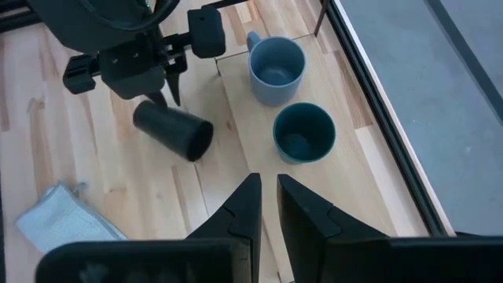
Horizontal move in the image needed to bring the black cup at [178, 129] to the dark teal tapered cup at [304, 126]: right.
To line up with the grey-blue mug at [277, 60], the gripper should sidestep right.
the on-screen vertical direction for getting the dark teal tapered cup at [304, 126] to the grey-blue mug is up
